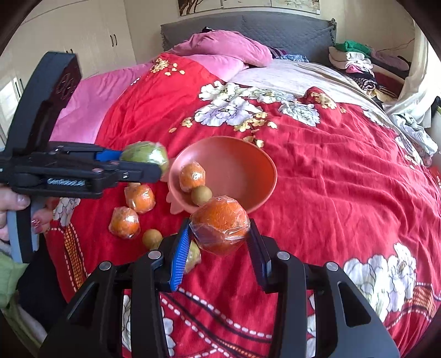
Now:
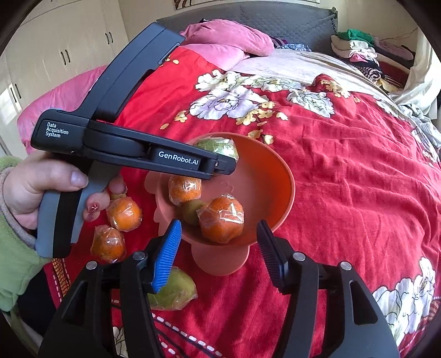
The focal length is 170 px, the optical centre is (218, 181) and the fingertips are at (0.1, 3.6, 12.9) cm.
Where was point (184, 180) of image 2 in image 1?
[192, 171]
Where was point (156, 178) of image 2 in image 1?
[169, 169]
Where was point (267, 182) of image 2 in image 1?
[257, 174]
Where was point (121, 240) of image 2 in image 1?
[137, 219]
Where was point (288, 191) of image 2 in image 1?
[272, 179]
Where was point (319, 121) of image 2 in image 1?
[304, 129]
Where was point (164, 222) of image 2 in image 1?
[175, 201]
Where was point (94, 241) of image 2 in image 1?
[114, 219]
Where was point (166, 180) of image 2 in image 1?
[177, 171]
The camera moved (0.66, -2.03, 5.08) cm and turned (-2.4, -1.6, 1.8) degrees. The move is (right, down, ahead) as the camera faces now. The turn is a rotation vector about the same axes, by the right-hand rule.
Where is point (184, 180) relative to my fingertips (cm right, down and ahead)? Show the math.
Match in image 1: (192, 171)
Lens distortion: small
Corrected for the turn = (192, 171) rotated by (2.4, 1.6, -1.8) degrees = (196, 165)
Disparity in y = 165 - 180 = -15 px
Pixels from centre = 165 - 181 = -16 px
Depth = (focal length * move down - pixels from centre * move ahead) / disparity = (170 * (-2.03) - (-16) * 5.08) / (-15) = (-345.1 - (-81.28)) / (-15) = -263.82 / (-15) = 17.6 cm
Right of the camera = (x - centre x) * depth / focal length = (184 - 218) * 17.6 / 170 = -3.5 cm
Down from the camera = (y - centre y) * depth / focal length = (180 - 181) * 17.6 / 170 = -0.1 cm
From the fingertips = (right, down, depth) - fingertips = (-3.5, -0.1, 17.6) - (0.1, 3.6, 12.9) = (-3.6, -3.7, 4.7) cm
Would the fingertips close on that exact spot? no
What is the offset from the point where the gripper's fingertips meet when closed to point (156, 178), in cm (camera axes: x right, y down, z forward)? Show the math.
Match in image 1: (169, 169)
Lens distortion: small
Corrected for the turn = (169, 169) rotated by (2.4, 1.6, -1.8) degrees = (173, 163)
Disparity in x = 173 - 156 = 17 px
Pixels from centre = 173 - 218 = -45 px
Depth = (focal length * move right - pixels from centre * move ahead) / disparity = (170 * 0.66 - (-45) * 5.08) / 17 = (112.2 - (-228.6)) / 17 = 340.8 / 17 = 20.0 cm
Right of the camera ~ -7.6 cm
Down from the camera ~ -0.4 cm
From the fingertips = (right, down, depth) - fingertips = (-7.6, -0.4, 20.0) - (0.1, 3.6, 12.9) = (-7.7, -4.0, 7.1) cm
Would the fingertips close on that exact spot? no
